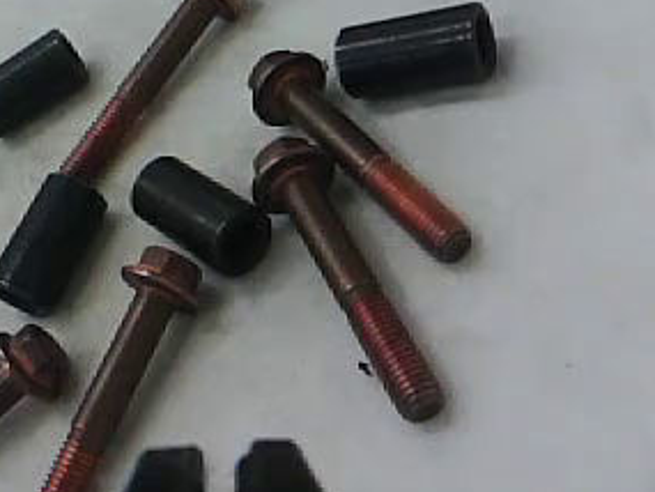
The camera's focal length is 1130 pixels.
How far off is the spot at pixel (520, 60) from whoever took this picture in centimetres? Roughly is fine.
around 26 cm
How far off is the spot at pixel (221, 403) from whoever took this picture in centimetres? Roughly is fine.
around 24 cm
How far off is the spot at pixel (111, 182) from whoever took this picture in centimetres? Roughly is fine.
around 30 cm
How far off is the spot at pixel (173, 267) from whoever took this picture in centimetres? Roughly is fine.
around 26 cm
How far off is the spot at pixel (555, 123) from whoever took this picture in centimetres? Roughly is fine.
around 24 cm
How far off is the spot at pixel (557, 474) from whoever took this picture in centimetres? Roughly is fine.
around 21 cm
Distance from camera to the spot at pixel (527, 81): does it exceed 10 cm?
yes
Length of the straight line joining the spot at pixel (173, 267) and the spot at pixel (221, 403) in centimetres? Roughly is fine.
around 3 cm
